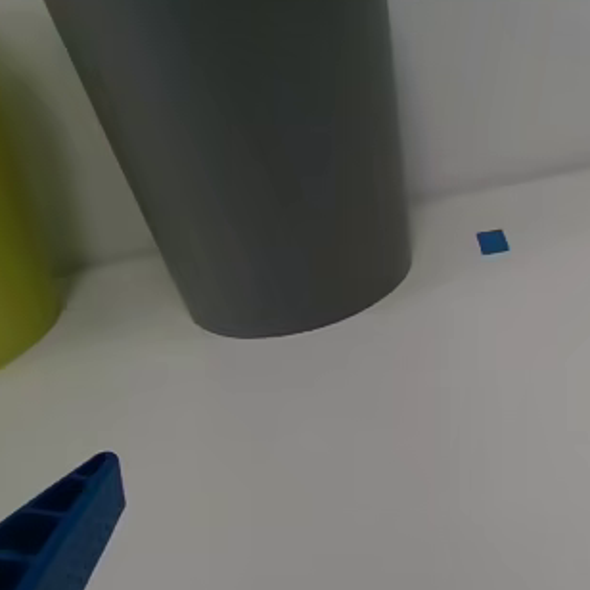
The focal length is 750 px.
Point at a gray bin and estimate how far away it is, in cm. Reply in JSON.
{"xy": [255, 113], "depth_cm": 38.8}
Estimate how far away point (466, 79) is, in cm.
58.3
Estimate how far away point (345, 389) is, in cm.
38.9
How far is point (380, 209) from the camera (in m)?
0.46
